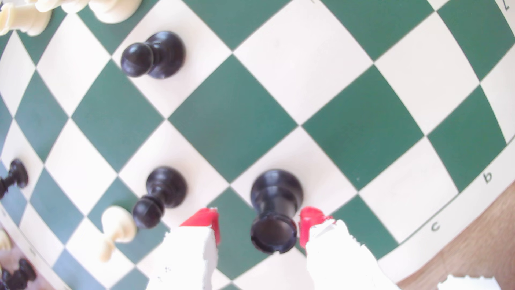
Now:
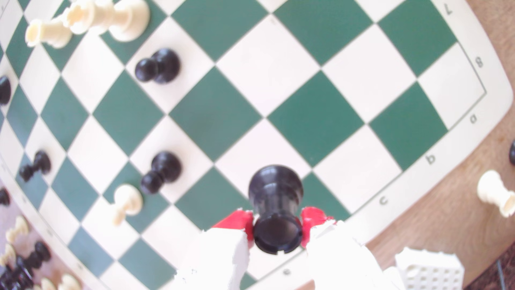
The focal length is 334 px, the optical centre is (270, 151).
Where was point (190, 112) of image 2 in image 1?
[198, 116]
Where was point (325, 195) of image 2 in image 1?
[370, 223]
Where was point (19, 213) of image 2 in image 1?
[1, 227]
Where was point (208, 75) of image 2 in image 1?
[223, 68]
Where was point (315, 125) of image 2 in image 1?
[365, 136]
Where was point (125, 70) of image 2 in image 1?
[111, 60]
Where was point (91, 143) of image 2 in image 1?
[71, 153]
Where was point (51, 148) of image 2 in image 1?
[27, 158]
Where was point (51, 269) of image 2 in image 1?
[37, 288]
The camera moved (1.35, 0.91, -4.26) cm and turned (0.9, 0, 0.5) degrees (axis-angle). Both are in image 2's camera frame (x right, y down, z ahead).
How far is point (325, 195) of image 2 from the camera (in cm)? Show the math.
Same point in image 1: (370, 223)
Lens distortion: too large to triangulate
Estimated depth ≈ 17.8 cm
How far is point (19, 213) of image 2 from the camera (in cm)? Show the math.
Same point in image 1: (1, 227)
Lens distortion: too large to triangulate
Estimated depth ≈ 19.9 cm
